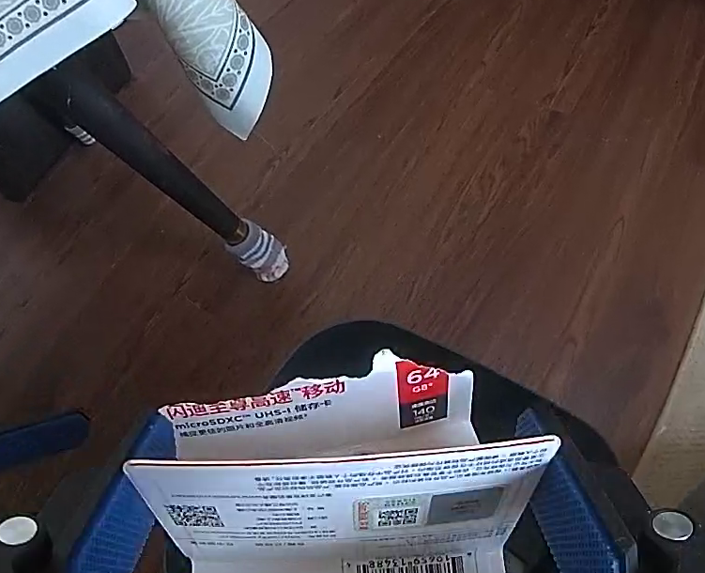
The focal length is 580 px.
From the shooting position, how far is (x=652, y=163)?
67.5 cm

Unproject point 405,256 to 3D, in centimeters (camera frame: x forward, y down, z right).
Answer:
(70.1, -3.6, 6.4)

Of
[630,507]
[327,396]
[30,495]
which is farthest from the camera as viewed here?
[30,495]

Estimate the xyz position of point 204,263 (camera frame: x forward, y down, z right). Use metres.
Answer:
(0.773, -0.031, -0.203)

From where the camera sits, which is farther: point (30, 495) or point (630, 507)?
point (30, 495)

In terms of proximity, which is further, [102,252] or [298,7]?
[298,7]

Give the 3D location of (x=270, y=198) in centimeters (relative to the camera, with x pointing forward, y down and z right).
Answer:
(80.1, -12.3, -11.5)

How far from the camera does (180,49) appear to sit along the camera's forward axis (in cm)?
38.2

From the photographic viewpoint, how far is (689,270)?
0.595 m

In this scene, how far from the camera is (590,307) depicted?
0.609m

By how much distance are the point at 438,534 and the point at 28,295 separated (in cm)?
91.4

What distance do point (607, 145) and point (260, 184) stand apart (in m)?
0.493

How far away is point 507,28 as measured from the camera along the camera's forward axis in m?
0.862

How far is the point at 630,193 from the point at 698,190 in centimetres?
9.7

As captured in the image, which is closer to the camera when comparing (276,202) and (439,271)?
(439,271)

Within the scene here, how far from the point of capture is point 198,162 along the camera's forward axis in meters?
0.879

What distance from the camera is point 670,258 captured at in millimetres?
608

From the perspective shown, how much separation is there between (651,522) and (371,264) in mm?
637

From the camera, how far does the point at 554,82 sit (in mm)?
781

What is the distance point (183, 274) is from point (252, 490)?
2.346 feet

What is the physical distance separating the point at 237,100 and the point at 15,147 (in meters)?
0.715

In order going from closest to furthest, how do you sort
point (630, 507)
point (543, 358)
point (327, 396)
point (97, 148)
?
point (630, 507) < point (327, 396) < point (543, 358) < point (97, 148)

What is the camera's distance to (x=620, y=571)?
68 mm
